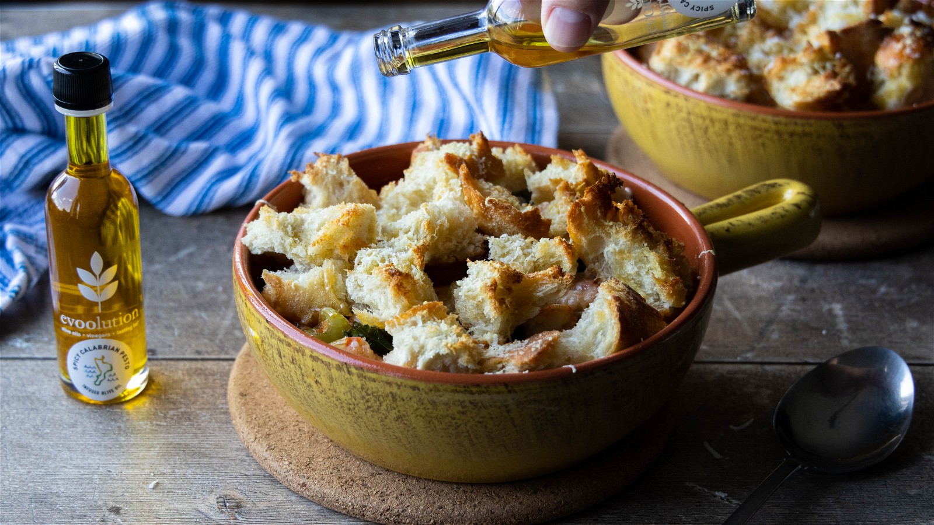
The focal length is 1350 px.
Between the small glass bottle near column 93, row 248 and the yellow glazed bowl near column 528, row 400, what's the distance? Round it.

20 centimetres

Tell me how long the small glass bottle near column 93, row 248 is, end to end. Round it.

15 centimetres

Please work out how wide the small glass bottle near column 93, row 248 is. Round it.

4 centimetres

